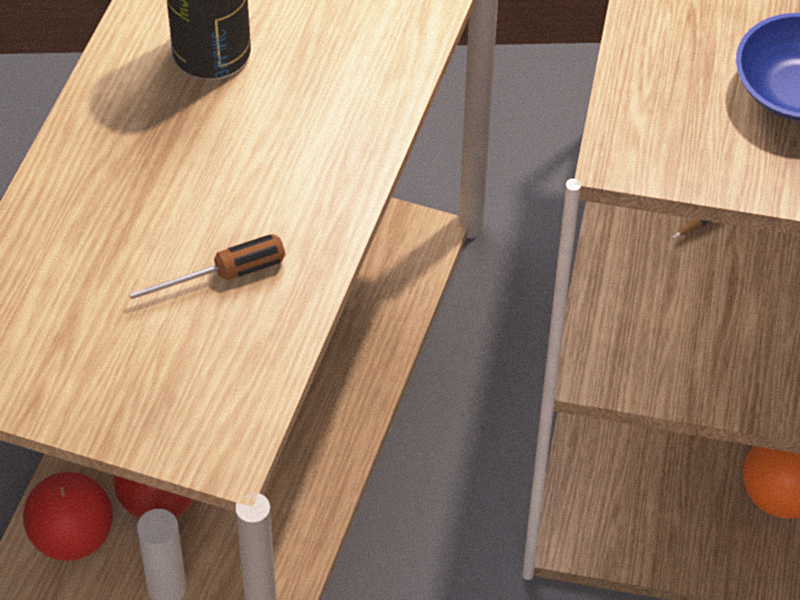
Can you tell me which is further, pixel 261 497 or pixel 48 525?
pixel 48 525

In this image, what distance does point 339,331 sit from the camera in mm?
1764

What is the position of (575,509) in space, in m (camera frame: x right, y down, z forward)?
(0.128, 0.153, 1.675)

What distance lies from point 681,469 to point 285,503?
29.4 cm

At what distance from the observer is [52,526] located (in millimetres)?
1605

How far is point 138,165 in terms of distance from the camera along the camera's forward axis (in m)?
1.487

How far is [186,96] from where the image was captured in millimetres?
1521

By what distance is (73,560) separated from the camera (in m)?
1.648

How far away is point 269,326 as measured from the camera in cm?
141.6

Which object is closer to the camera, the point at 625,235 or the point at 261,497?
the point at 261,497

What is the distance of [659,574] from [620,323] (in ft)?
0.778

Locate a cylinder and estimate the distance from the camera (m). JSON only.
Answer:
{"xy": [162, 555], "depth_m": 1.569}

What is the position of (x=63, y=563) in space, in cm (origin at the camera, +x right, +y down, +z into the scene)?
(-24.2, 18.9, 164.7)

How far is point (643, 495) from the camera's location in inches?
66.22

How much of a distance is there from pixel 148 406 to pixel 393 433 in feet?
1.233

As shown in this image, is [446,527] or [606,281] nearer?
[606,281]

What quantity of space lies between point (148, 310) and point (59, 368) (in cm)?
6.7

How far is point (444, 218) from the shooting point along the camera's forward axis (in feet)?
5.995
